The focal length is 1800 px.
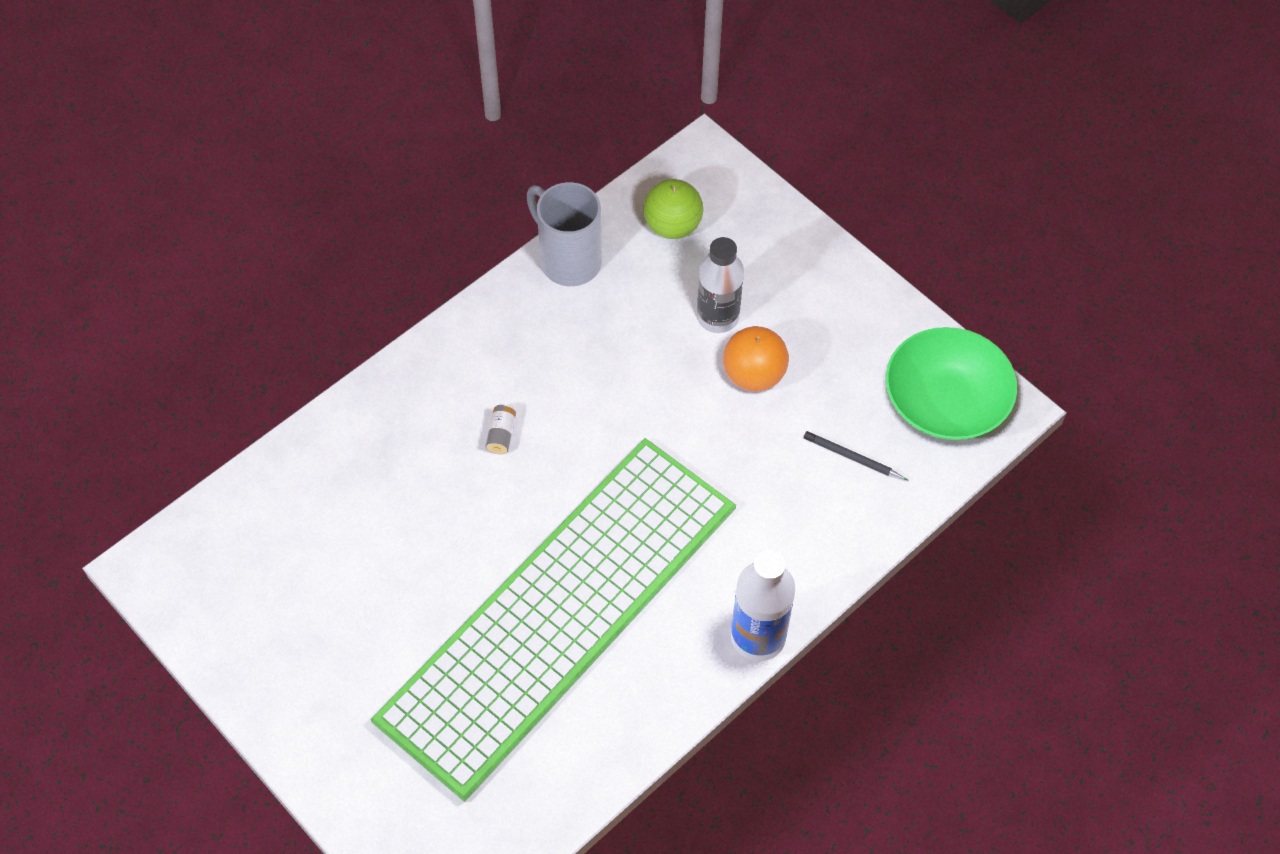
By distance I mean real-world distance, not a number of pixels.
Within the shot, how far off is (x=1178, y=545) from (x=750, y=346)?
1051 mm

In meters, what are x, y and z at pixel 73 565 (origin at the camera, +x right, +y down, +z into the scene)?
(-0.851, 0.208, 2.711)

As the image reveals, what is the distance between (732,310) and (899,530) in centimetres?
31.6

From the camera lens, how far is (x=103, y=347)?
290.5cm

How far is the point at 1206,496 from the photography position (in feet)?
9.127

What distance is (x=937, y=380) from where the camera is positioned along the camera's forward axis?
2053mm

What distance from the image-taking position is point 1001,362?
202.9 cm

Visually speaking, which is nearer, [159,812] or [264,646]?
[264,646]

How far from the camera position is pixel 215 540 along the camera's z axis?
6.398ft

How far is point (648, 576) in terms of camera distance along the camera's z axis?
6.277 ft

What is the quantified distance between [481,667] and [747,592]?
11.59 inches

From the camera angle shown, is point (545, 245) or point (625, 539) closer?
point (625, 539)

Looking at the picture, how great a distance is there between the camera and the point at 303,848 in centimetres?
249.7

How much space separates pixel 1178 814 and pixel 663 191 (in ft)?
3.847

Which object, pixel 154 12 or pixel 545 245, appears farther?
pixel 154 12

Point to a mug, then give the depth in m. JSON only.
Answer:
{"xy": [573, 248], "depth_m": 2.054}

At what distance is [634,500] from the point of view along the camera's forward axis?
1.959 meters

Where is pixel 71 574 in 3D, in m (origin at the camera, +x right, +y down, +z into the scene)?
(-0.852, 0.221, 2.703)

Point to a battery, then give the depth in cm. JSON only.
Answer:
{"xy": [500, 429], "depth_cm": 199.2}
